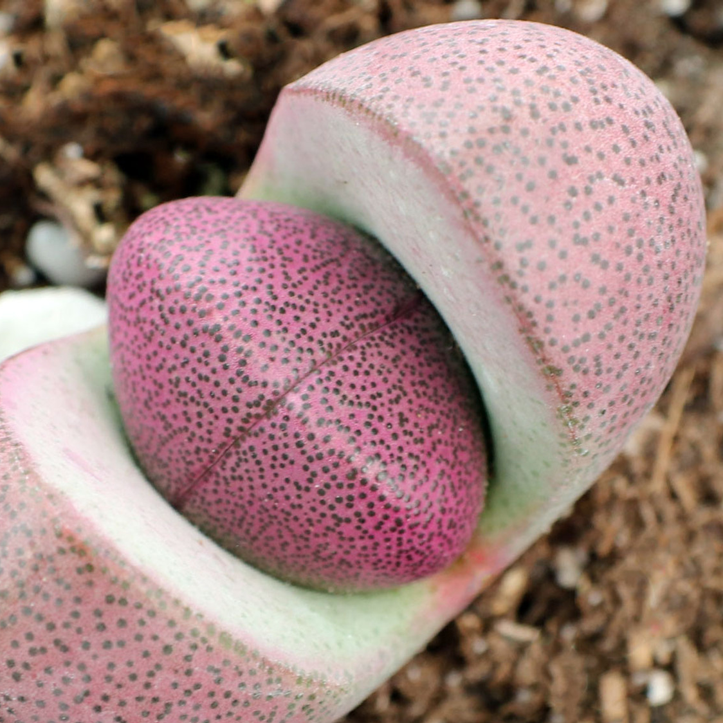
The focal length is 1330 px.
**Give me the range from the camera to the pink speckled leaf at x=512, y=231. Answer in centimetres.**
6.3 cm

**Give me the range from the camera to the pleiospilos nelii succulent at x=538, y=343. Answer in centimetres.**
6.5 cm

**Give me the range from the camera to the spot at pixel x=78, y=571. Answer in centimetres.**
6.5 cm

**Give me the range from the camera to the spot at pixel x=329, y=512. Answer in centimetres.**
7.2 cm

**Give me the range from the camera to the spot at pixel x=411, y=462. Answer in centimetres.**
7.1 cm

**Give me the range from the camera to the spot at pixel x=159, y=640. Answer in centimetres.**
6.6 cm

